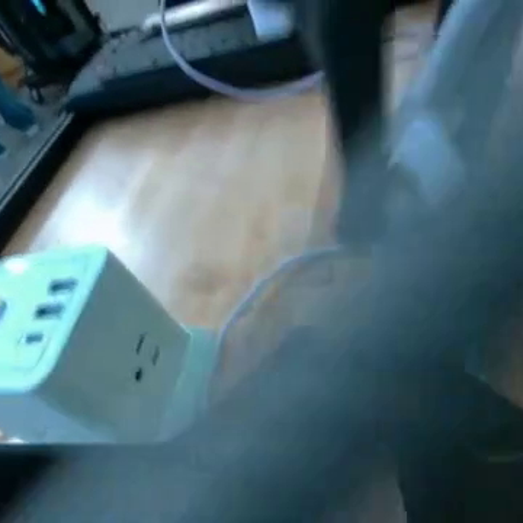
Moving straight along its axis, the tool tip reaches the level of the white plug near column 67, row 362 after 0.05 m.
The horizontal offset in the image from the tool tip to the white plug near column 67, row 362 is 0.10 m left.
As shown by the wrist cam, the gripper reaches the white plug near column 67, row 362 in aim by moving down.
